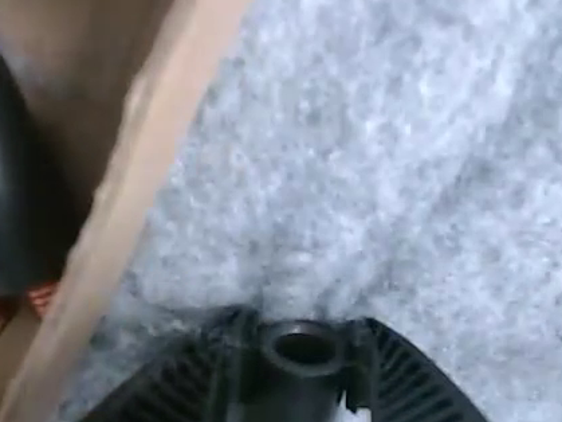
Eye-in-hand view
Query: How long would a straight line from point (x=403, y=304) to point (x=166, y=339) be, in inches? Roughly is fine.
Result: Roughly 2 in
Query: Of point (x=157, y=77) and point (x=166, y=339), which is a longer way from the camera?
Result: Point (x=166, y=339)
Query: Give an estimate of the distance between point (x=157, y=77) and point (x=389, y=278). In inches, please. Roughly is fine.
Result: Roughly 3 in
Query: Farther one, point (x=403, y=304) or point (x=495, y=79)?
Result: Point (x=403, y=304)
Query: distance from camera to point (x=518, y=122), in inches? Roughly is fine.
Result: Roughly 5 in
